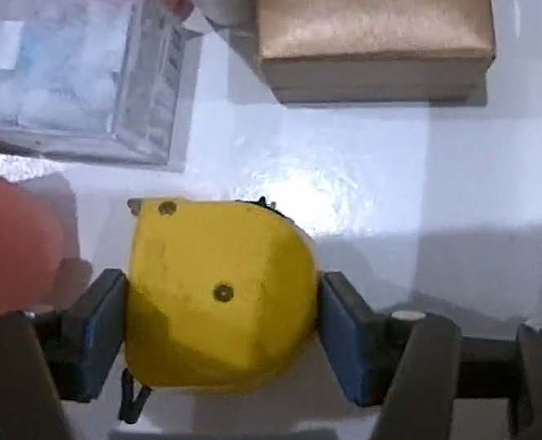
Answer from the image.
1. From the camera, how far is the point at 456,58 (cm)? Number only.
13.0
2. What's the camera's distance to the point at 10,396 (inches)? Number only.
2.7
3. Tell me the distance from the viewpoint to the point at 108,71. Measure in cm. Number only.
14.7
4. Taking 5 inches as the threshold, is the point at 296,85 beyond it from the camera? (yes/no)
Yes.
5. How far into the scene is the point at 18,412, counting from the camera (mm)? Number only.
67
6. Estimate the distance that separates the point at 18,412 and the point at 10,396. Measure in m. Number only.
0.003
